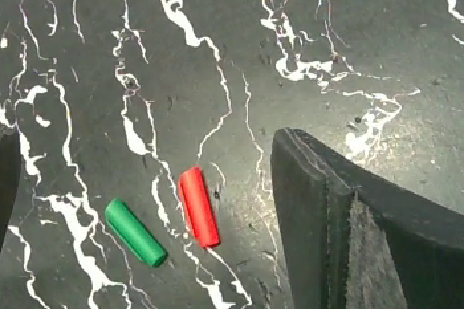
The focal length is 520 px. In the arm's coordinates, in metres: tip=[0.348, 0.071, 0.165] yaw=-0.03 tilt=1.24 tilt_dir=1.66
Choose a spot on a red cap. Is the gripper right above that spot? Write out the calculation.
Red cap: at (191, 183)
Spot straight below the gripper: (241, 197)
Gap right in the picture ≈ -0.025 m
Gap up in the picture ≈ 0.007 m
Picture right, in the arm's axes = (cos(yaw), sin(yaw)) = (cos(-0.03), sin(-0.03)) = (1.000, -0.030)
Picture up, in the arm's axes = (-sin(yaw), cos(yaw)) = (0.030, 1.000)
Move = gap right × picture right + gap up × picture up = -0.025 × (1.000, -0.030) + 0.007 × (0.030, 1.000) = (-0.025, 0.008) m
Target = tip + move = (0.348, 0.071) + (-0.025, 0.008) = (0.323, 0.079) m
Distance to move = √((-0.025)² + 0.008²) = 0.026 m
Lined up (within 0.02 m)? 0.026 ≥ 0.02, so no
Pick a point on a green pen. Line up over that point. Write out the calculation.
Green pen: at (121, 219)
Spot straight below the gripper: (241, 197)
Gap right in the picture ≈ -0.066 m
Gap up in the picture ≈ -0.011 m
Picture right, in the arm's axes = (cos(yaw), sin(yaw)) = (cos(-0.03), sin(-0.03)) = (1.000, -0.030)
Picture up, in the arm's axes = (-sin(yaw), cos(yaw)) = (0.030, 1.000)
Move = gap right × picture right + gap up × picture up = -0.066 × (1.000, -0.030) + (-0.011) × (0.030, 1.000) = (-0.066, -0.009) m
Target = tip + move = (0.348, 0.071) + (-0.066, -0.009) = (0.282, 0.062) m
Distance to move = √((-0.066)² + (-0.009)²) = 0.067 m
Lined up to begin with (within 0.02 m)? 0.067 ≥ 0.02, so no
